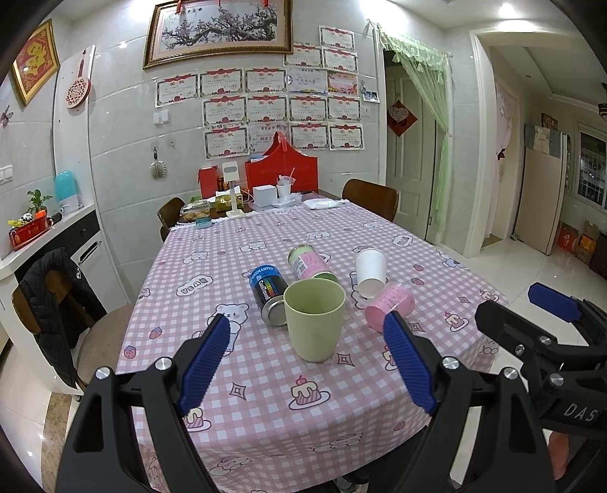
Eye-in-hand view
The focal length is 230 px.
Prompt: If the image were rotated 90 degrees clockwise, would the white paper cup at (369,271) be above or below the blue can at (267,289)?
Response: below

Prompt: Horizontally speaking, is the pink cup at (389,305) between the blue can at (267,289) and the left edge of the image?
Response: no

